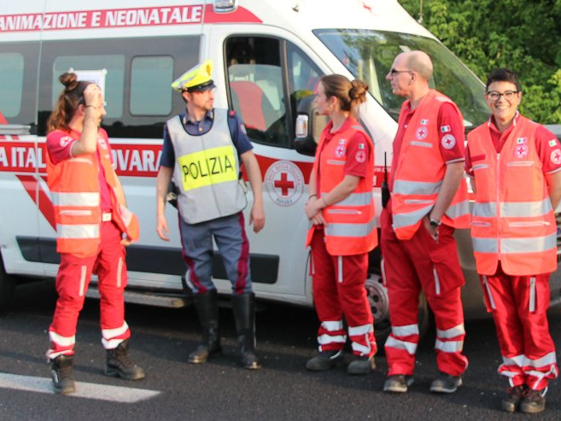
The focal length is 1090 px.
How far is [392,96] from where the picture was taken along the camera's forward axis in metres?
6.81

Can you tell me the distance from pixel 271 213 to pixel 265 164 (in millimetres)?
317

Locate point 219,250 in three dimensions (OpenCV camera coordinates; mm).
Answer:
(-367, 244, 6807)

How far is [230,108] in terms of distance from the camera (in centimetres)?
709

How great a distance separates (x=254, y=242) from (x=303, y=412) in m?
1.61

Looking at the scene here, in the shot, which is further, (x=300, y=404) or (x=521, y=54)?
(x=521, y=54)

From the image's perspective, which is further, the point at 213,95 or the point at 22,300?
the point at 22,300

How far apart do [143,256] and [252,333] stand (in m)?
1.23

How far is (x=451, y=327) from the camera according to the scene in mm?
5901

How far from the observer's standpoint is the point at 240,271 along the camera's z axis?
674cm

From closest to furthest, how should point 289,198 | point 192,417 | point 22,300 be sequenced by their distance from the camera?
point 192,417 → point 289,198 → point 22,300

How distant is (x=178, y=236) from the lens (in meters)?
7.49

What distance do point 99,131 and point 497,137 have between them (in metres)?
2.40

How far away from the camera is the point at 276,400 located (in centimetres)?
598

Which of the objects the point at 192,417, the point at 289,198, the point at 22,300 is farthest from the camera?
the point at 22,300

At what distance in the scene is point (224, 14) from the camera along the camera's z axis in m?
7.16

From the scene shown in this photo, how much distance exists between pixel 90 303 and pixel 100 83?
197cm

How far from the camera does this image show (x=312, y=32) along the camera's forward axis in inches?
270

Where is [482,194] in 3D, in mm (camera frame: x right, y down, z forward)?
(1035, -81, 5545)

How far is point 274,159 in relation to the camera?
690 centimetres

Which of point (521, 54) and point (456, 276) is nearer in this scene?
point (456, 276)

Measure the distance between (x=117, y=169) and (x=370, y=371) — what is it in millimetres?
2391

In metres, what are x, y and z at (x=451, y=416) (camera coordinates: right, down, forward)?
(0.86, 1.04, 5.52)
